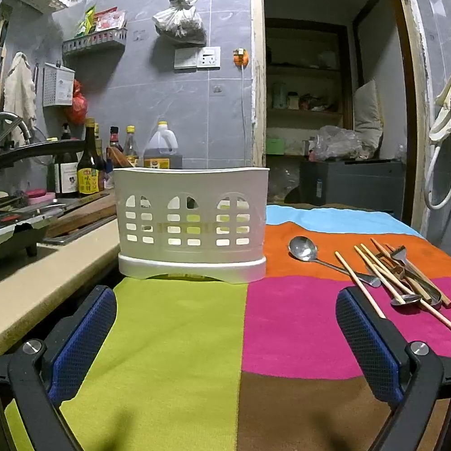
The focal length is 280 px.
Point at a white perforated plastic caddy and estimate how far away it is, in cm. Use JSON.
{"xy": [182, 222], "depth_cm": 29.9}
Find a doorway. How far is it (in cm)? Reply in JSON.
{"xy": [330, 43], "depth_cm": 195.9}
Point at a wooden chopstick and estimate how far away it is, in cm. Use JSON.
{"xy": [338, 255], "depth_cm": 37.3}
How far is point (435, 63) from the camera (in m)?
0.80
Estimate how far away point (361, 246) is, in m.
0.40
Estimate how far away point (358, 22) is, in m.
1.65
